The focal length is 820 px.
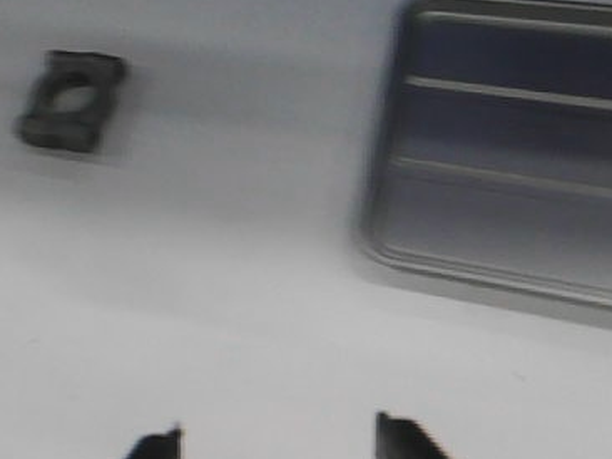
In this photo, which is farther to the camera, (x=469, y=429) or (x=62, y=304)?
(x=62, y=304)

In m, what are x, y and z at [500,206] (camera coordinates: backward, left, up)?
(-0.350, -0.081, 0.009)

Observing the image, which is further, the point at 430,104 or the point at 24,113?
the point at 24,113

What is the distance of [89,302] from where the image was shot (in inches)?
13.82

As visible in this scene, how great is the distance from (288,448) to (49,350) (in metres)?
0.11

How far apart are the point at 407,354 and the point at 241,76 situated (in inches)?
6.32

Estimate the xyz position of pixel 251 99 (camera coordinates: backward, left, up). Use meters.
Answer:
(-0.393, 0.026, 0.062)

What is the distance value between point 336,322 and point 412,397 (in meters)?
0.04

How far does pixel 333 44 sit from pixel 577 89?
0.11 m

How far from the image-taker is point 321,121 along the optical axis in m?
0.38

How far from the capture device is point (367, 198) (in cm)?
35.7

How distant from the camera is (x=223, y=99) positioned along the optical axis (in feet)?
1.30

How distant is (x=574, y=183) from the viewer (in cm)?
35.2

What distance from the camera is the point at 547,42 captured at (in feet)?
1.27

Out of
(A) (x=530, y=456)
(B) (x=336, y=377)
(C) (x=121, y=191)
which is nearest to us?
(A) (x=530, y=456)

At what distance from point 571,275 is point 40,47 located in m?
0.28

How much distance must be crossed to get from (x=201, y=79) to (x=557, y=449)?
0.23 m

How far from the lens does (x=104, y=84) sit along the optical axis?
1.298 ft

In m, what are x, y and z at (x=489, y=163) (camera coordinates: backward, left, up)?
(-0.360, -0.078, 0.028)

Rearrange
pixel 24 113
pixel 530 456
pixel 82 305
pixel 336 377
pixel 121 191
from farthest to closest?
pixel 24 113 → pixel 121 191 → pixel 82 305 → pixel 336 377 → pixel 530 456

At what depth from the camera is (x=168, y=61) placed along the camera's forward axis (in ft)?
1.35

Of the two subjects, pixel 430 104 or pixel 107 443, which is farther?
pixel 430 104

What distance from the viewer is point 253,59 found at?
1.326ft
